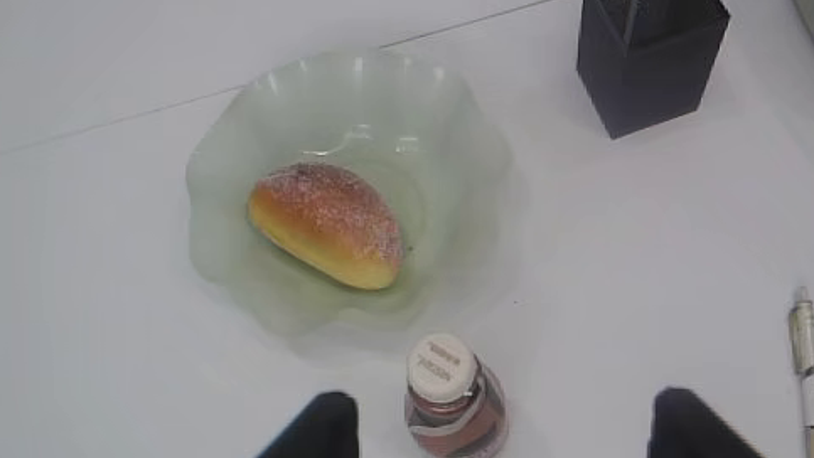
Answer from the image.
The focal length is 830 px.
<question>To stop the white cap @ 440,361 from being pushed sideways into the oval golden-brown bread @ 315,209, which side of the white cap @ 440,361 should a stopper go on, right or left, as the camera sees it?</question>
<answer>Left</answer>
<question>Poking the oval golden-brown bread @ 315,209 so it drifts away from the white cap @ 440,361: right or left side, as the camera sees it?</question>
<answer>Right</answer>
